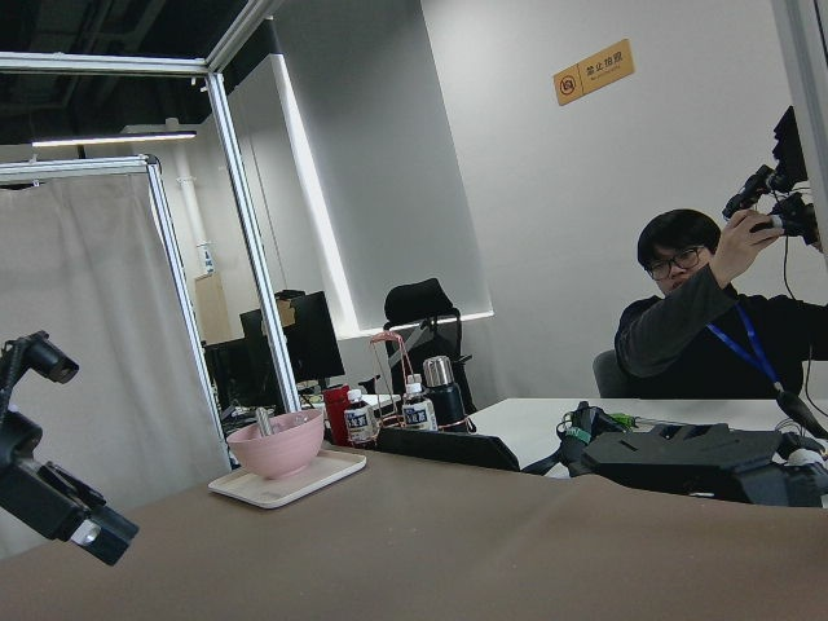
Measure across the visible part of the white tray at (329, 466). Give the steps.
Real size ≈ 26.9 cm
Edges: (224, 495), (364, 465)
Size in pixels = sqrt((364 - 224)^2 + (495 - 465)^2) = 143 px
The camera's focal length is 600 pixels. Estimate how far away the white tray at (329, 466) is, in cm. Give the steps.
Depth = focal length * real size / size in pixels = 600 * 26.9 / 143 = 112.9 cm
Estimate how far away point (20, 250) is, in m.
1.627
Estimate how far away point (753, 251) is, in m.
1.021
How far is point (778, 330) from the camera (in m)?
1.341
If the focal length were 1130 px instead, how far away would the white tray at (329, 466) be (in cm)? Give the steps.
Depth = focal length * real size / size in pixels = 1130 * 26.9 / 143 = 212.6 cm
